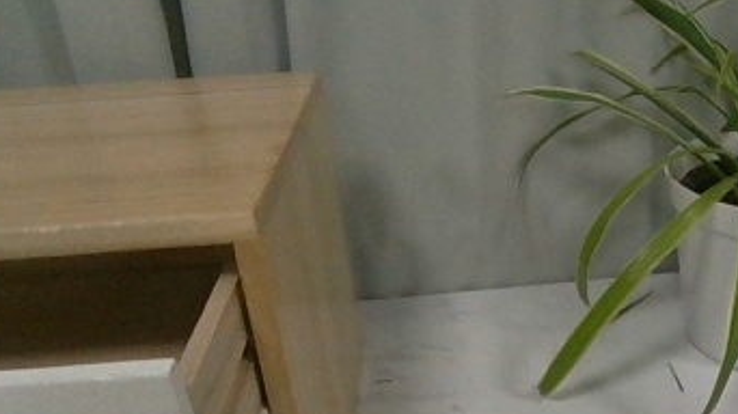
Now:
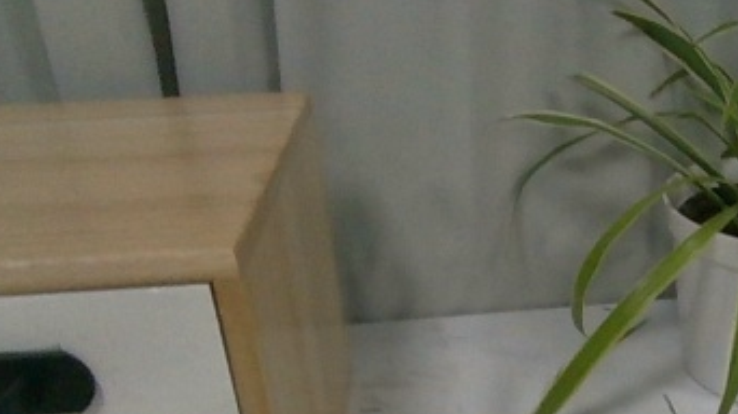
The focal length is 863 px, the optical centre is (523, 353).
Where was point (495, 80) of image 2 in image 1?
[498, 58]
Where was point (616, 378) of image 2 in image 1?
[620, 348]
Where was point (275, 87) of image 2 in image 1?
[286, 68]
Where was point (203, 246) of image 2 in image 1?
[223, 210]
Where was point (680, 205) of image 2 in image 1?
[681, 177]
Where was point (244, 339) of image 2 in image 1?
[263, 300]
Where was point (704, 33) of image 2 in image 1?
[700, 3]
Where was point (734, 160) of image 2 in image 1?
[734, 133]
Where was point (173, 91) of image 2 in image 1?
[187, 73]
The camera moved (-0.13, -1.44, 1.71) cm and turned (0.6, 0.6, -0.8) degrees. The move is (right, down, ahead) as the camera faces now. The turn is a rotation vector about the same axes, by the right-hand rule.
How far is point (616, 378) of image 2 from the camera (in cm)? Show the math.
In image 1: (620, 348)
Lens distortion: small
With the camera's turn undone = (620, 348) rotated by (-0.6, -0.6, 0.8) degrees = (611, 358)
Shift in y = 358 − 378 = -20 px
Pixels from centre = 358 − 353 = 5 px
Depth = (focal length × move down − pixels from centre × move ahead) / shift = (863 × (-1.44) − 5 × 1.71) / (-20) = (-1242.72 − 8.55) / (-20) = -1251.27 / (-20) = 62.6 cm
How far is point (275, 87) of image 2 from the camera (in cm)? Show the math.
In image 1: (286, 68)
Lens distortion: small
With the camera's turn undone = (286, 68) rotated by (-0.6, -0.6, 0.8) degrees = (281, 74)
Shift in y = 74 − 87 = -13 px
Pixels from centre = 74 − 353 = -279 px
Depth = (focal length × move down − pixels from centre × move ahead) / shift = (863 × (-1.44) − (-279) × 1.71) / (-13) = (-1242.72 − (-477.09)) / (-13) = -765.63 / (-13) = 58.9 cm
